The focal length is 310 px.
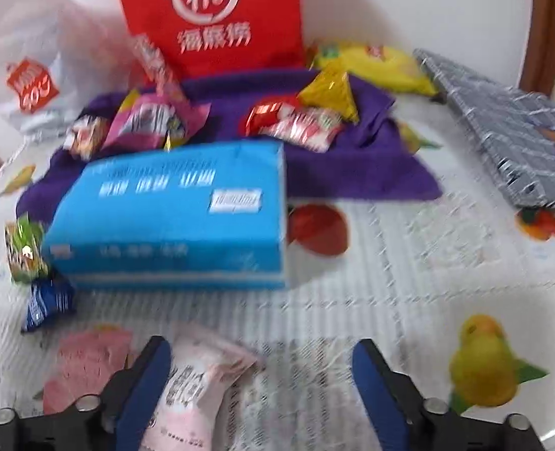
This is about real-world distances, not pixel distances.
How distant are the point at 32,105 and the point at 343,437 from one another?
0.54 m

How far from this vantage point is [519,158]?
23.8cm

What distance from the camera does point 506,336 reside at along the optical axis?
0.496ft

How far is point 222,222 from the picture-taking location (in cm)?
15.3

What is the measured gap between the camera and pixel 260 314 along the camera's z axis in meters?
0.18

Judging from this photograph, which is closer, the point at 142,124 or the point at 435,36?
the point at 142,124

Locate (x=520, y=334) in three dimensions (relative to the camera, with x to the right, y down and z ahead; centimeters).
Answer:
(16.3, 6.6, 15.0)

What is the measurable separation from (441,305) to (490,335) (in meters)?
0.04

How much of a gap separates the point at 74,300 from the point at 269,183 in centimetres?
16.2

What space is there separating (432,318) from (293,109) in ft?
0.71

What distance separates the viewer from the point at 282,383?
0.15 meters

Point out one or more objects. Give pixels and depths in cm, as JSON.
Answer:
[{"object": "bench", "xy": [406, 272], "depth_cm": 19.2}, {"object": "pink snack packet", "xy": [194, 399], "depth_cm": 12.6}]

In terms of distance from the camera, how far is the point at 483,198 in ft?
0.77

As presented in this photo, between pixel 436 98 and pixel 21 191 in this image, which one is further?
pixel 436 98

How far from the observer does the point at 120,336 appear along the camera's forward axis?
0.508 ft

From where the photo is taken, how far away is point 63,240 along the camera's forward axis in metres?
0.15

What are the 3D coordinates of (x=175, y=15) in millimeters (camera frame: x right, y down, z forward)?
(-122, -271, 314)

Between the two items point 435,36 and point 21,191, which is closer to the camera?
point 21,191
